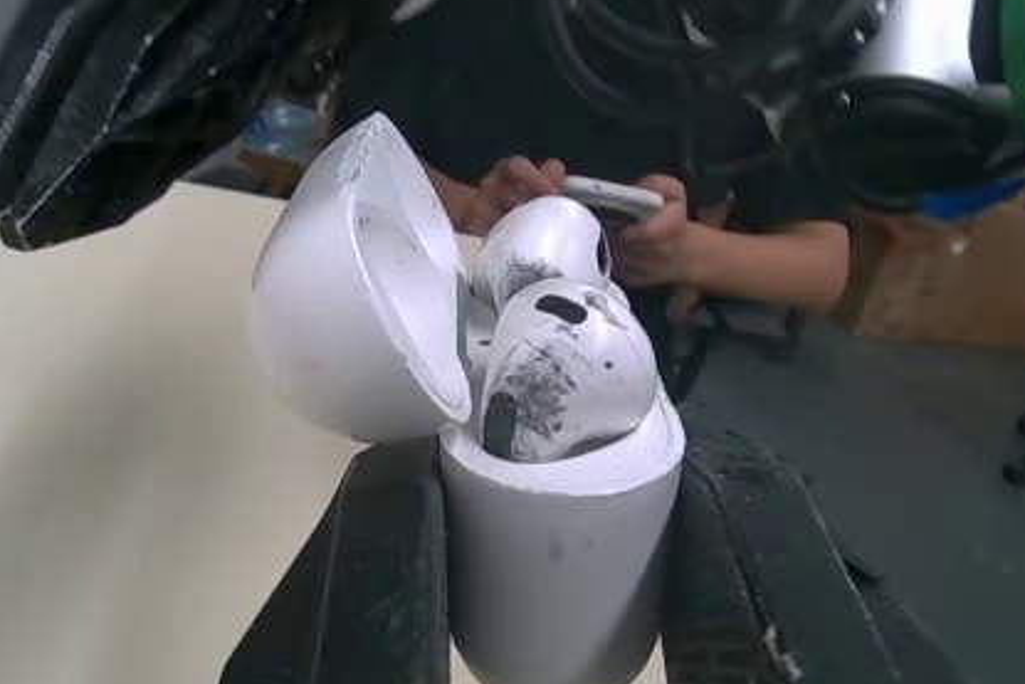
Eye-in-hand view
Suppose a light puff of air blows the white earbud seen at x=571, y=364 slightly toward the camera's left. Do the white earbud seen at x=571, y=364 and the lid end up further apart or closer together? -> closer together
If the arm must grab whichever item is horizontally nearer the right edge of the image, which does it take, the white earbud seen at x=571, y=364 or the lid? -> the white earbud
